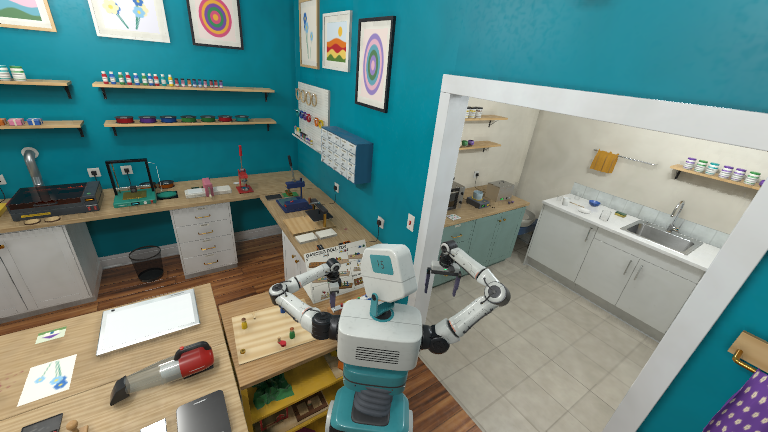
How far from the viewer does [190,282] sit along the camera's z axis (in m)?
3.229

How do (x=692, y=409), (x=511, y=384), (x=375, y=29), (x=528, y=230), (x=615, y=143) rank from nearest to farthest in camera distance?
(x=692, y=409), (x=375, y=29), (x=511, y=384), (x=615, y=143), (x=528, y=230)

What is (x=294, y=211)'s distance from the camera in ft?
9.676

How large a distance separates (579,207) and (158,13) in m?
4.513

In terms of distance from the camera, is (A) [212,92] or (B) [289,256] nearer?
(B) [289,256]

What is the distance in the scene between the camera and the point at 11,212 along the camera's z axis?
2353 mm

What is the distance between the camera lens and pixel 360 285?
2.054m

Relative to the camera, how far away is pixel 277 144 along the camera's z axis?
3762mm

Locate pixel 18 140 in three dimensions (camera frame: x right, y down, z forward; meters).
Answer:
(-2.996, -0.619, 2.598)

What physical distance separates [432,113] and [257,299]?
4.943 feet

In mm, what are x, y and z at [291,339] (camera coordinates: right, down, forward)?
(-476, 636, 1632)

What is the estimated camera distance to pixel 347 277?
201.2cm

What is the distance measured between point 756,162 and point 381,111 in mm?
3213

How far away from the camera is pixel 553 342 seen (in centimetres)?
293.7

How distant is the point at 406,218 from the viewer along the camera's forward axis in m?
2.254

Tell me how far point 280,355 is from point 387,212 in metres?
1.264

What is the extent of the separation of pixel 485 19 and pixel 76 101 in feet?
10.870

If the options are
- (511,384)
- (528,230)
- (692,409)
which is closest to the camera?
(692,409)

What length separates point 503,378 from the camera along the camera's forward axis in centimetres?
254.3

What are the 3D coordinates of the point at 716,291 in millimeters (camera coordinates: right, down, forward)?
(1002, 228, 955)

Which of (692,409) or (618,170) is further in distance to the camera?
(618,170)

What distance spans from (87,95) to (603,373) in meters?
4.981

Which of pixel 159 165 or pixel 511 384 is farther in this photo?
pixel 159 165
